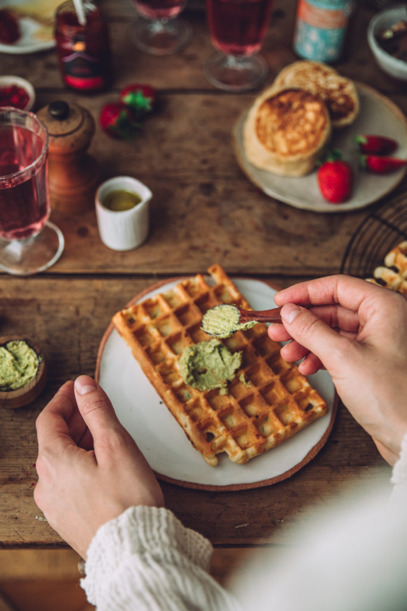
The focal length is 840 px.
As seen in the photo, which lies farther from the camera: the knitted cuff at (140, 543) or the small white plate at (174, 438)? small white plate
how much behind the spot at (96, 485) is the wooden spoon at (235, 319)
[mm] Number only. 104
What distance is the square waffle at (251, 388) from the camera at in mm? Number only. 727
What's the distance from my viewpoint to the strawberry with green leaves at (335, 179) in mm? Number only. 847
